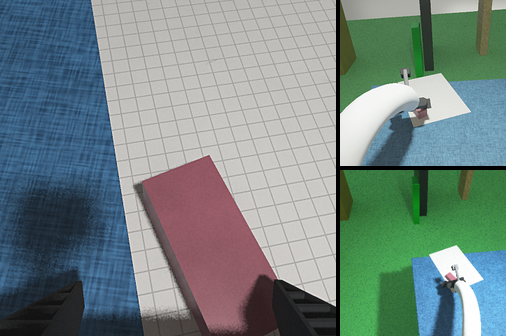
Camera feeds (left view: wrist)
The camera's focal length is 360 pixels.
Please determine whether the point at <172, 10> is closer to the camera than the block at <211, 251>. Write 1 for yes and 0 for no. 0
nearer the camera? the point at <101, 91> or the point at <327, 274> It looks like the point at <327, 274> is nearer.
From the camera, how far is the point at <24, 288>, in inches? Looks like 7.4 inches.
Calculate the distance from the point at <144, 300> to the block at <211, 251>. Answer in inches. About 1.9 inches, straight-line.
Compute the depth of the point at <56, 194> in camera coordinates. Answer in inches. It's 8.3 inches away.
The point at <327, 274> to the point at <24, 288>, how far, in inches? ~6.3 inches
